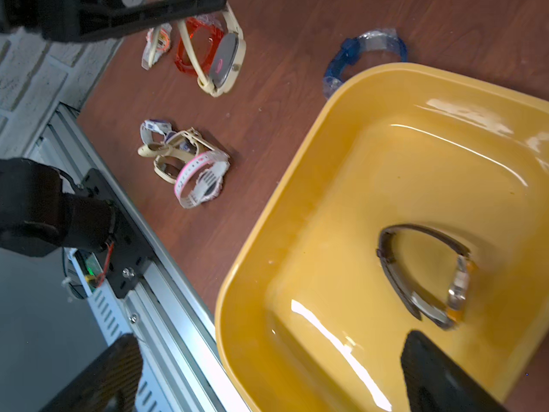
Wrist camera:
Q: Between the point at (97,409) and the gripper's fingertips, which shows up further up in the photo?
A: the gripper's fingertips
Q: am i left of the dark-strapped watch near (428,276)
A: yes
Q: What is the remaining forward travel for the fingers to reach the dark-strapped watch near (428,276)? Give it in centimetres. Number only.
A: 10.2
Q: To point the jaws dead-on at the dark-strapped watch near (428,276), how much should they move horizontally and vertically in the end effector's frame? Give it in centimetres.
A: right 11.4; down 6.4
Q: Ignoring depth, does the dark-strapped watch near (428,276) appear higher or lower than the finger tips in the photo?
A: higher
